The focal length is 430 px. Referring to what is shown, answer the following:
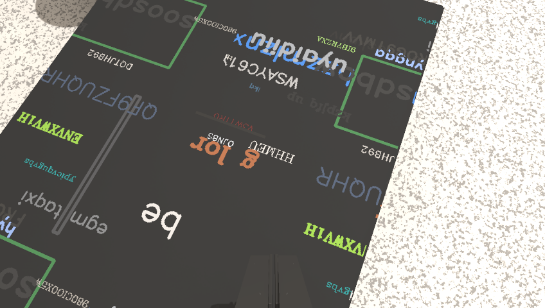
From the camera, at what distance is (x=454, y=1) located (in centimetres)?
24.7

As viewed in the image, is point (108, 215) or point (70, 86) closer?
point (108, 215)

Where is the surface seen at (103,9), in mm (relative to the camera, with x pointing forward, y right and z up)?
(213, -83, 71)

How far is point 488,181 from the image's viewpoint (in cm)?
20.4

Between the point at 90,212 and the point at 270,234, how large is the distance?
0.236 ft

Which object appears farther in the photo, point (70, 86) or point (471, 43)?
point (471, 43)

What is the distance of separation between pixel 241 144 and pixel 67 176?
73mm

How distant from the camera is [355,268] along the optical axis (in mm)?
162

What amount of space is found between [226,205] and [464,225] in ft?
0.354

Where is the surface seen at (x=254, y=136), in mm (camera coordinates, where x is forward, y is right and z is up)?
(184, -8, 8)

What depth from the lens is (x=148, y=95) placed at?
0.193 metres

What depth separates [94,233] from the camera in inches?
6.63

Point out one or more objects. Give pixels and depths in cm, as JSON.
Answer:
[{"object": "book", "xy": [207, 149], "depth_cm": 18.2}]

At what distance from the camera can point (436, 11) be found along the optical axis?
0.210m

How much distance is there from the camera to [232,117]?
0.188 metres

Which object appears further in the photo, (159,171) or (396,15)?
(396,15)

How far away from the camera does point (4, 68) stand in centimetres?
23.1

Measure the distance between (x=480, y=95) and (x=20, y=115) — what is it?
220mm
